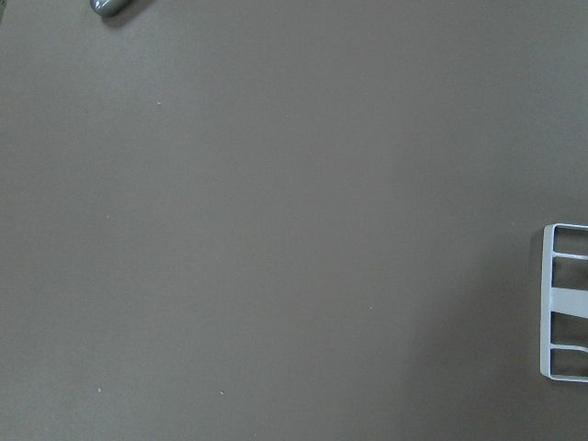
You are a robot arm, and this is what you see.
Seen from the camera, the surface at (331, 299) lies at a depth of 384mm.
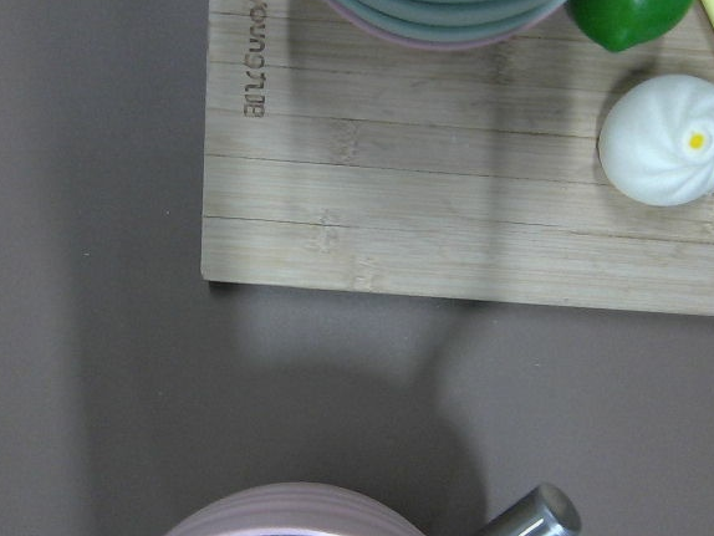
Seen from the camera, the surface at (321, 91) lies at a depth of 280mm.
